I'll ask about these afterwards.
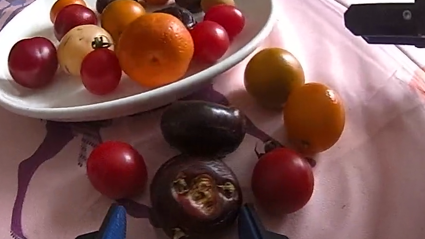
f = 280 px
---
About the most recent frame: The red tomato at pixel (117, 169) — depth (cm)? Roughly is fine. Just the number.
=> 13
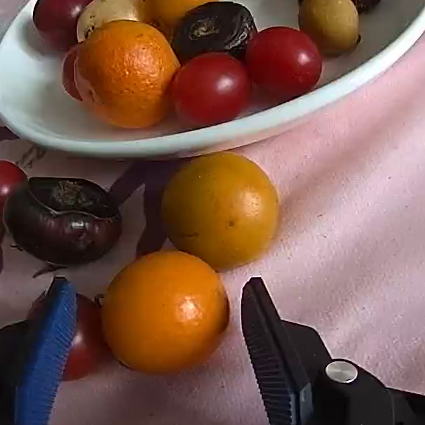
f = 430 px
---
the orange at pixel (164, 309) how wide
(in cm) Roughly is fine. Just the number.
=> 4
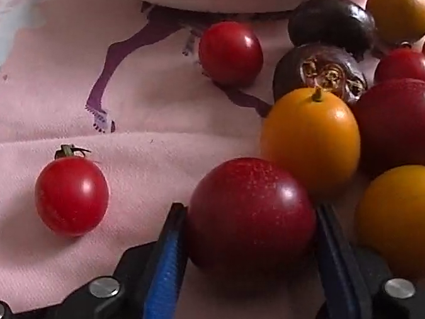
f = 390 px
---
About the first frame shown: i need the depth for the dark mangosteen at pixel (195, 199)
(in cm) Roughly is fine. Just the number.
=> 12
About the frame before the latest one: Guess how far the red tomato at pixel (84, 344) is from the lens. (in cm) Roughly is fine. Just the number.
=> 13
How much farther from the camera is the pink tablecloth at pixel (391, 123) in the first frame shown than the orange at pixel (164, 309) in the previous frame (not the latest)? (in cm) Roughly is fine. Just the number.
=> 4
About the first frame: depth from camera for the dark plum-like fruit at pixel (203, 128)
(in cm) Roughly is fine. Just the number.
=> 13
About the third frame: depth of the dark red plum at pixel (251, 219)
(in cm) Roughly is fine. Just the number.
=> 10
